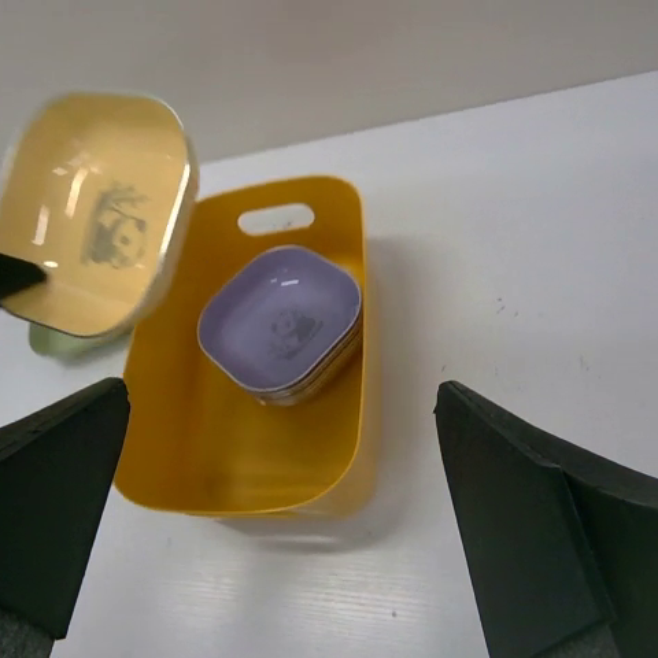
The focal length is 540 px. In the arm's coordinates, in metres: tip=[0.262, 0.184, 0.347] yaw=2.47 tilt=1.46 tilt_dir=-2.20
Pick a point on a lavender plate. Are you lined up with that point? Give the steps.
Lavender plate: at (289, 309)
Where the gripper would land, going straight down: (443, 573)
Offset right in the image ≈ -0.114 m
Offset up in the image ≈ 0.245 m
Image right, in the arm's axes = (cos(yaw), sin(yaw)) = (cos(2.47), sin(2.47)) = (-0.783, 0.622)
Image up, in the arm's axes = (-sin(yaw), cos(yaw)) = (-0.622, -0.783)
Move = offset right × image right + offset up × image up = -0.114 × (-0.783, 0.622) + 0.245 × (-0.622, -0.783) = (-0.063, -0.263) m
Target = tip + move = (0.262, 0.184) + (-0.063, -0.263) = (0.199, -0.079) m
Length of the move = √((-0.063)² + (-0.263)²) = 0.270 m
Lined up (within 0.02 m)? 0.270 ≥ 0.02, so no
